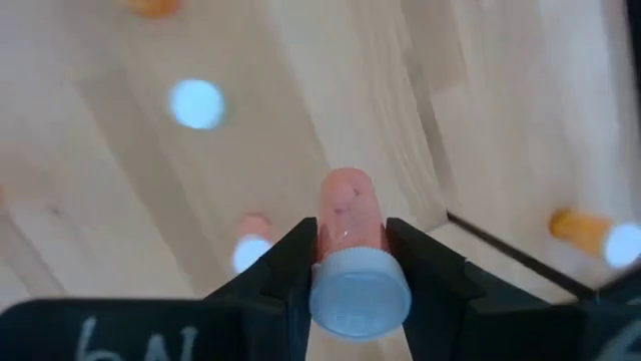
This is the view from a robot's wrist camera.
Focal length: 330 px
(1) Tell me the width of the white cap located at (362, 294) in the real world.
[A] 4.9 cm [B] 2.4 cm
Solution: B
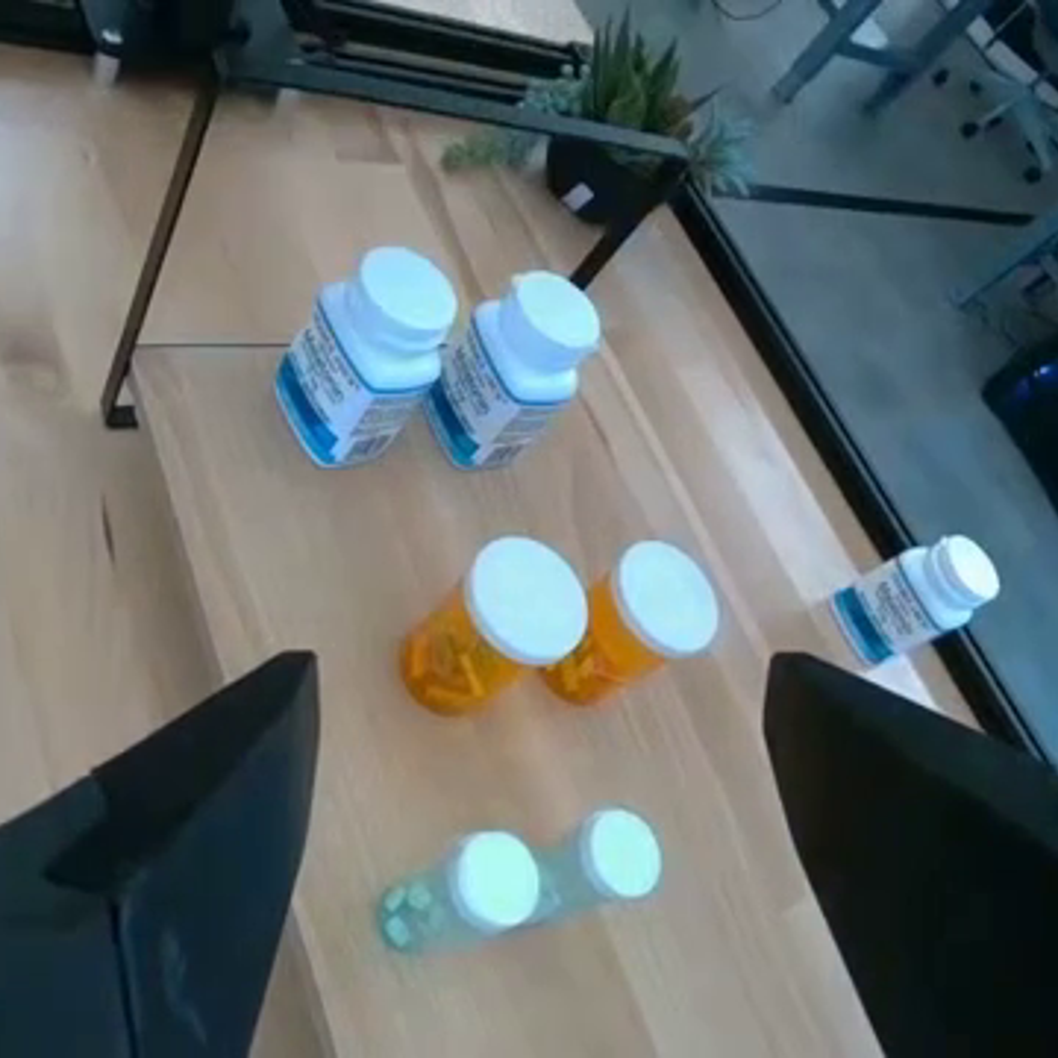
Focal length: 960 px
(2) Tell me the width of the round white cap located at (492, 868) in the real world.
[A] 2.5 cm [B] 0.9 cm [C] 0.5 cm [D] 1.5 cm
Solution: A
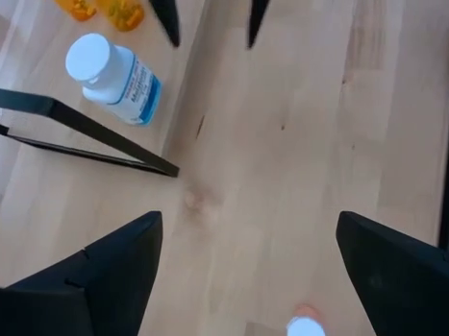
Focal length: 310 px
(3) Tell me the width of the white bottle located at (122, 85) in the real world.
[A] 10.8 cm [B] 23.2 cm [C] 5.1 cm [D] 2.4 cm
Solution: C
